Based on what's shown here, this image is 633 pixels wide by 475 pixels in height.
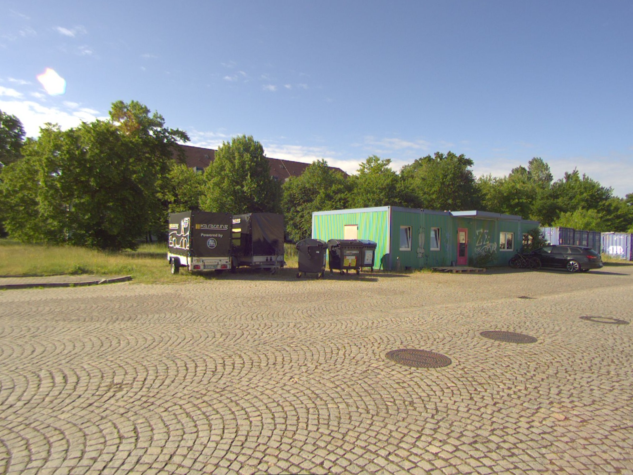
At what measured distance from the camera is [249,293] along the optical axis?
33.0 feet

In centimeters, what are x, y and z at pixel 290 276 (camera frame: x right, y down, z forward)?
(-96, 135, 1394)

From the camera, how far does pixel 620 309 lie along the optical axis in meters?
8.87

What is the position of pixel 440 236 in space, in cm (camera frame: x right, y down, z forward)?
(667, -3, 2145)

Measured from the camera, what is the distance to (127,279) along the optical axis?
12.3 meters

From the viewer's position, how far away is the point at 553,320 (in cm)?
755

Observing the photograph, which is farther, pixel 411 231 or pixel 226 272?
pixel 411 231

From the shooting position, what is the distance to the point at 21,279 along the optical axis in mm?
11404

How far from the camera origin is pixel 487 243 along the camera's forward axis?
24.5 meters

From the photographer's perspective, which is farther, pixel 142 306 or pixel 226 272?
pixel 226 272

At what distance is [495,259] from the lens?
82.6ft

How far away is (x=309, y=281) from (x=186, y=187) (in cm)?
4069

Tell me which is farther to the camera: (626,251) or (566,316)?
(626,251)

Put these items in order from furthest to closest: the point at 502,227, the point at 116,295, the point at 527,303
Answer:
the point at 502,227, the point at 527,303, the point at 116,295

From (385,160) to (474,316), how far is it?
244ft

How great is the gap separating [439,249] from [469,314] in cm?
1397

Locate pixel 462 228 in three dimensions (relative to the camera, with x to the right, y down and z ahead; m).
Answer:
(8.34, -0.49, 22.77)

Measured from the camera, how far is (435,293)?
1133 cm

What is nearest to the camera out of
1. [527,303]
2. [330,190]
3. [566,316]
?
[566,316]

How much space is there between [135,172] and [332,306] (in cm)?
2486

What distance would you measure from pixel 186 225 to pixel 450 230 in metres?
14.7

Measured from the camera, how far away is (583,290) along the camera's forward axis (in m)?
12.8

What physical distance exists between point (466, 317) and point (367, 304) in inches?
87.3
